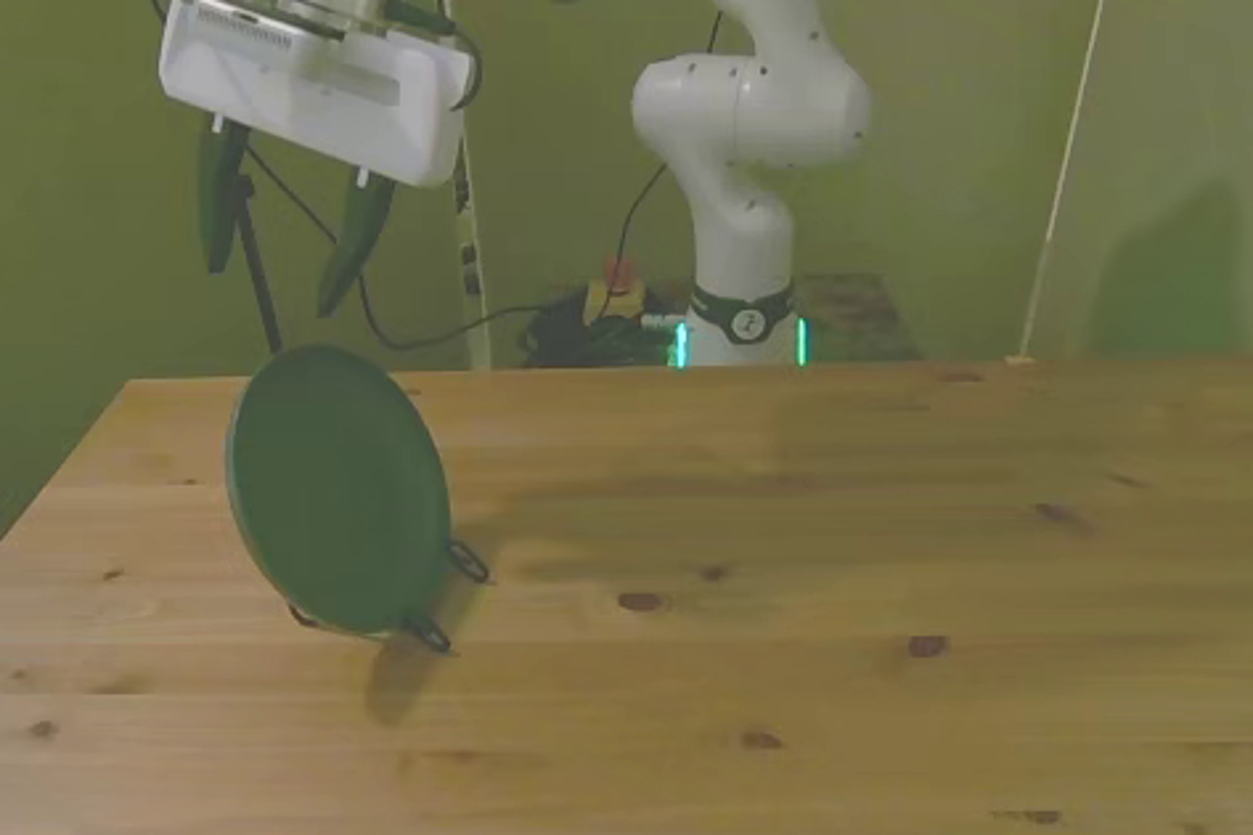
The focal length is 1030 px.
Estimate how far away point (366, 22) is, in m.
0.599
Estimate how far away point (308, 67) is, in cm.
60.7
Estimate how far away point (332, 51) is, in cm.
60.0
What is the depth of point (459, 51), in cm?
58.5
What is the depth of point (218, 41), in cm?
62.2
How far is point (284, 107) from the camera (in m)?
0.615
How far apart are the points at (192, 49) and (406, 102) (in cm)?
15.2
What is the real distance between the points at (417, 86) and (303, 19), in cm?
7.6
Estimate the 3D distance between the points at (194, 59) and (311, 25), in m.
0.095
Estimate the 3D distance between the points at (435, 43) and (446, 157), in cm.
6.3
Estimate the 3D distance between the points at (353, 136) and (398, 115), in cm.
3.3
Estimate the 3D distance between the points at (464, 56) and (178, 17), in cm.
18.6
